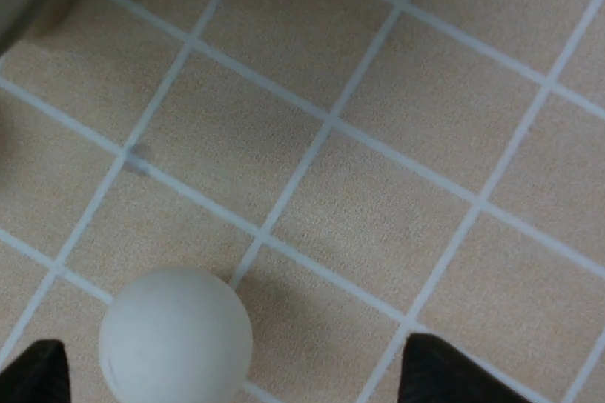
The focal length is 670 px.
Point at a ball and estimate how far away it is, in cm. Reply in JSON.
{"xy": [176, 324], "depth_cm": 16.0}
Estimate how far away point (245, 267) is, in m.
0.196
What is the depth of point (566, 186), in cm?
19.1
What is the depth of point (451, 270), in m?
0.192
